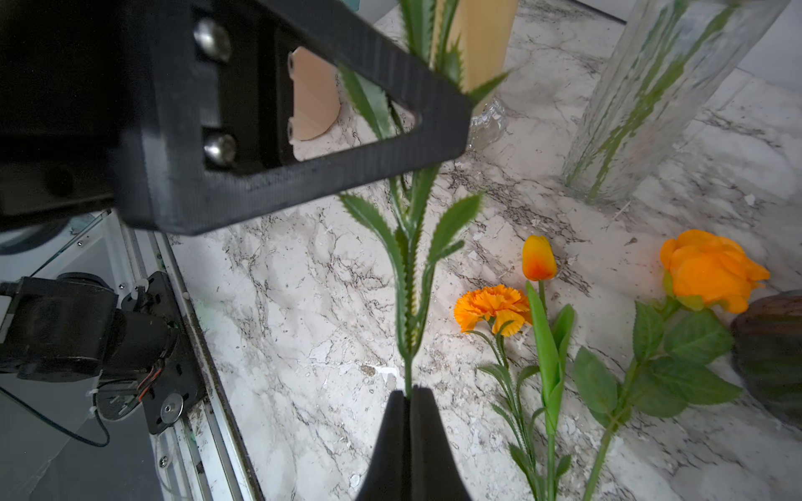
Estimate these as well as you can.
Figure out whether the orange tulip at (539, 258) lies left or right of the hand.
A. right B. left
A.
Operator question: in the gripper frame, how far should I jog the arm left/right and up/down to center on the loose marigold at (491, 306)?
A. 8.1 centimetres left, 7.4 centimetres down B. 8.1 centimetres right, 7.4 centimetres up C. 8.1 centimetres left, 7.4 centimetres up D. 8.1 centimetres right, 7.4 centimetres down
D.
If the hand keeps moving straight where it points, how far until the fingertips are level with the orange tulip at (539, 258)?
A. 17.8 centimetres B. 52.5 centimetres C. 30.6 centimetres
A.
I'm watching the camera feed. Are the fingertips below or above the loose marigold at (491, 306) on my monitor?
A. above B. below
B.
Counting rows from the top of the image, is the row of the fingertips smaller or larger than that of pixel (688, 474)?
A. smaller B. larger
A.
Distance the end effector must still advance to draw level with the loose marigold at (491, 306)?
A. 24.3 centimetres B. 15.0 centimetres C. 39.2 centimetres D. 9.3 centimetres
B.
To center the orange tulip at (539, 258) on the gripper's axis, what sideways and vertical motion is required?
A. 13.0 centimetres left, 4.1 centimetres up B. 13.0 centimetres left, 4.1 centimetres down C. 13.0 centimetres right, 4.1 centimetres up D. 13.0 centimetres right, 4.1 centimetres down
D.
